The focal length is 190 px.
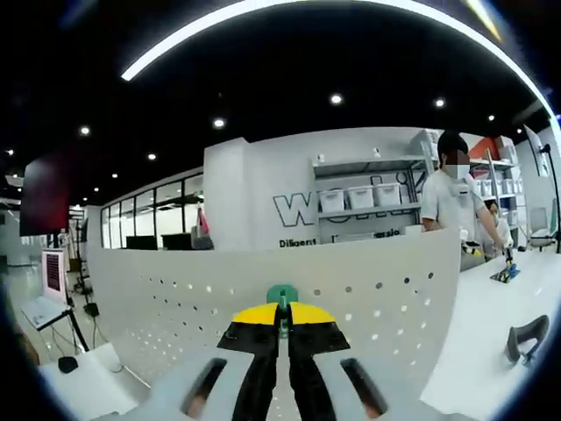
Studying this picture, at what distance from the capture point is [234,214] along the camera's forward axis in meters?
2.569

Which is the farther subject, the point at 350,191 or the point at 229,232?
the point at 229,232

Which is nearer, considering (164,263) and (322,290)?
(322,290)

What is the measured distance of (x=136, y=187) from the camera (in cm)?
400.3

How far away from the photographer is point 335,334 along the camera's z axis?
0.073 metres

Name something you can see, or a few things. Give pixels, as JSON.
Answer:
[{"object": "person", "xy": [455, 197]}]

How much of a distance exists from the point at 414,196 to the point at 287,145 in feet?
6.968

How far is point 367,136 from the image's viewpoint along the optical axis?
2.508 meters

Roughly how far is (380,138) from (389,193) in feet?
4.050

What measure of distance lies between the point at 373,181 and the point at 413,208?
0.709 m

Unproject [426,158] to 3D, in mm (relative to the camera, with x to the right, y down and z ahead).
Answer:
(1801, -736, 1736)

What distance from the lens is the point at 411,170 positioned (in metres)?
2.286

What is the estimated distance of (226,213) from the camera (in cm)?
259.6

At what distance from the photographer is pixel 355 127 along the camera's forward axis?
8.387ft

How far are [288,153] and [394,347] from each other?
283.0cm

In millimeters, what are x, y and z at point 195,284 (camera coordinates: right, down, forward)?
(-93, 71, 169)

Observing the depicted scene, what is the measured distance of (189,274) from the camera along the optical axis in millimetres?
171

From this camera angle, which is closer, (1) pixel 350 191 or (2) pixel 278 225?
(1) pixel 350 191
